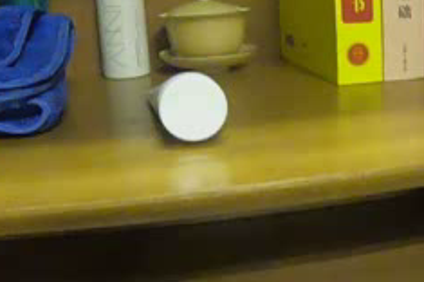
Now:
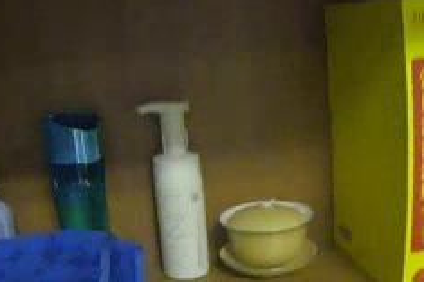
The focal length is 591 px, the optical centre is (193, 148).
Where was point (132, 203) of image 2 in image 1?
[74, 5]
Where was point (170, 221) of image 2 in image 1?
[108, 15]
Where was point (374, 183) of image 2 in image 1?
out of view
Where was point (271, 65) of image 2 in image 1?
out of view
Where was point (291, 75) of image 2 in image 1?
out of view
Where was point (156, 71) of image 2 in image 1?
out of view
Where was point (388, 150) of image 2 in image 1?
out of view
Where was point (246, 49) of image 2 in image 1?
out of view
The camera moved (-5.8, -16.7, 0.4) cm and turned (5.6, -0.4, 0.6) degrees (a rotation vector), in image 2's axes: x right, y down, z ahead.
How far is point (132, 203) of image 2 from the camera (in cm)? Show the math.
Match in image 1: (74, 5)
Lens distortion: too large to triangulate
Estimated depth ≈ 60.9 cm
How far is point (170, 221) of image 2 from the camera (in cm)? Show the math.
Match in image 1: (108, 15)
Lens distortion: too large to triangulate
Estimated depth ≈ 57.1 cm
